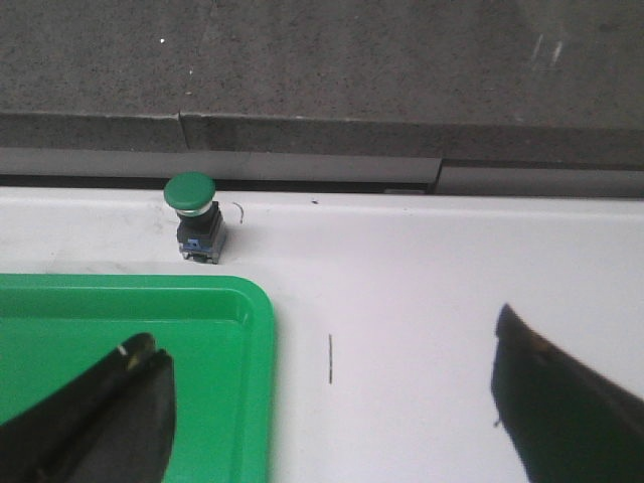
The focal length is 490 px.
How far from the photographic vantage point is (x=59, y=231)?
1.437ft

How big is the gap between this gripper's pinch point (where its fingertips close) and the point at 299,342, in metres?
0.268

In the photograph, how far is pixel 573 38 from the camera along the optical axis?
48.8cm

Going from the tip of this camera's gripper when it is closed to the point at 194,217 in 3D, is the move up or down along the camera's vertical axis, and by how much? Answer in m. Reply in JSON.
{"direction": "up", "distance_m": 0.041}

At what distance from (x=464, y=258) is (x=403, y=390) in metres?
0.136

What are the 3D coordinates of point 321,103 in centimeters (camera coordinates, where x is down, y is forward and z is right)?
(-10.5, 41.2, 0.2)

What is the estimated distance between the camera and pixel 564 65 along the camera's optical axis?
0.458 m

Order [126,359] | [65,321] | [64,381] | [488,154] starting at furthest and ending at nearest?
[488,154] → [65,321] → [64,381] → [126,359]

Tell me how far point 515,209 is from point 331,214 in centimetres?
17.4

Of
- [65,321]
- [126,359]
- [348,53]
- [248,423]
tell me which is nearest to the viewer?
[126,359]

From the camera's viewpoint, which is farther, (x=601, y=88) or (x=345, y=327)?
(x=601, y=88)

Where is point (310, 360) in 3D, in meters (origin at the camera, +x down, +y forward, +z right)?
(0.097, 0.369, -0.006)

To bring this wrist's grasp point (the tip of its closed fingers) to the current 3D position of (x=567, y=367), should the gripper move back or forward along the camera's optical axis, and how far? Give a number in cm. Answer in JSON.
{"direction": "back", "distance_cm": 2.7}

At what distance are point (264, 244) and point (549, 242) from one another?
0.255 m

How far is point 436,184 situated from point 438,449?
0.801ft

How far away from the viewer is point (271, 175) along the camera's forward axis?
472 mm

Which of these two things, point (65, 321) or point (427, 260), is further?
point (427, 260)

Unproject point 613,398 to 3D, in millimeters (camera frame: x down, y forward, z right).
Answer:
(27, 80, 47)

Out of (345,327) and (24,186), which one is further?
(24,186)

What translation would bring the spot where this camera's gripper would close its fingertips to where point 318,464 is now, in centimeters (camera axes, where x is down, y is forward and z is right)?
(12.1, 20.9, -0.3)

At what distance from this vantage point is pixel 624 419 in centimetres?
7.4

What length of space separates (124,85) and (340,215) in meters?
0.217

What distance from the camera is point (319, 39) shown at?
1.556 feet

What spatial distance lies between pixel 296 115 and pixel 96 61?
0.190m

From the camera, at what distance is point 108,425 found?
0.088 m

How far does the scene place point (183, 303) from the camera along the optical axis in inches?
14.71

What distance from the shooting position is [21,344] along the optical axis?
0.368 meters
